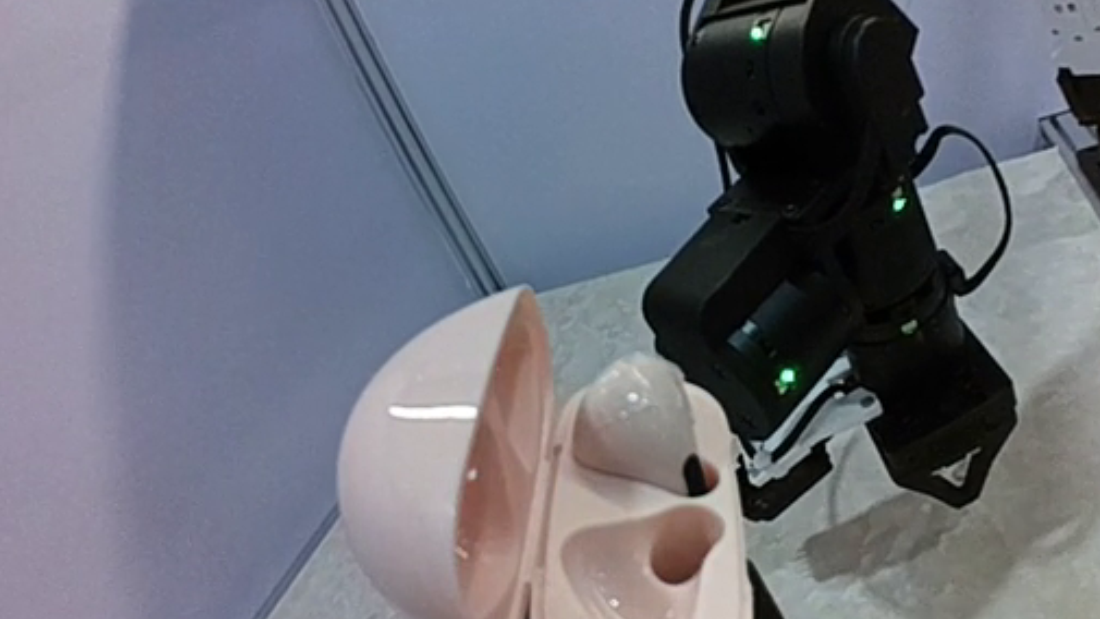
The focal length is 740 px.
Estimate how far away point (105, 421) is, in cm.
48.7
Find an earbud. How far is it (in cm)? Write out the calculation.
Pixel: (632, 432)
Endpoints: (576, 426), (693, 426)
Span in the image = 693 - 576 = 117 px
True span ≈ 1.3 cm
Distance = focal length * true span / span in the image = 740 * 1.3 / 117 = 8.2 cm
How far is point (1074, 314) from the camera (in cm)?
45.6
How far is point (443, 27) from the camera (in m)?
0.870
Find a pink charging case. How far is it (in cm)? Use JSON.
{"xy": [489, 537], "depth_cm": 6.7}
